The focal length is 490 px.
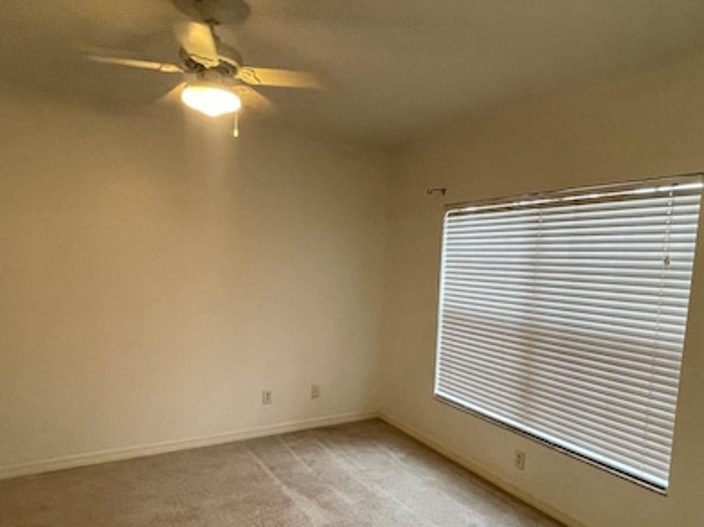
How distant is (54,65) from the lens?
291 cm

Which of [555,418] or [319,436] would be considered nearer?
[555,418]

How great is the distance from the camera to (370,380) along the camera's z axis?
4.46 meters

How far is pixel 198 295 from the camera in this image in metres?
3.75

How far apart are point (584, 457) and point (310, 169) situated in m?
2.89

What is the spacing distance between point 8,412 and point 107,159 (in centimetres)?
176

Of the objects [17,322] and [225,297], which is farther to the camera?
[225,297]

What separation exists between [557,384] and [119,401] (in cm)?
295

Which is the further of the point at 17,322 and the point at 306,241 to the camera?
the point at 306,241

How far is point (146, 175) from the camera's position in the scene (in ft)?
11.7

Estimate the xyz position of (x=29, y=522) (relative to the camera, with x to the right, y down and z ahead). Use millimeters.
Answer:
(-1746, 1419, 2630)

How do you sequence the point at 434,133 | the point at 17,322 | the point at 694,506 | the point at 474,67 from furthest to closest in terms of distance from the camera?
the point at 434,133
the point at 17,322
the point at 474,67
the point at 694,506

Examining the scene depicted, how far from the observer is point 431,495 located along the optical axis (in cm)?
295

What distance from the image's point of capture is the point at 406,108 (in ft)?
10.8

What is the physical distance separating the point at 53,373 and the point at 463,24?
3.19 metres

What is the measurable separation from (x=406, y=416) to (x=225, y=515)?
1.86 metres

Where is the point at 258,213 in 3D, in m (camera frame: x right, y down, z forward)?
(-0.71, -0.36, 3.96)

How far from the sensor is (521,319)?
3.07 m

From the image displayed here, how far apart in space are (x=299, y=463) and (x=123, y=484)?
113 centimetres

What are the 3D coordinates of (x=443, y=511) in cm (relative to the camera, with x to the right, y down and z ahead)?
(55, 148, 274)

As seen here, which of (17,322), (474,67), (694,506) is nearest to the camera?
(694,506)

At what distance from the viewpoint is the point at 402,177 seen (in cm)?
427

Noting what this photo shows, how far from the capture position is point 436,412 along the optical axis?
12.3 feet
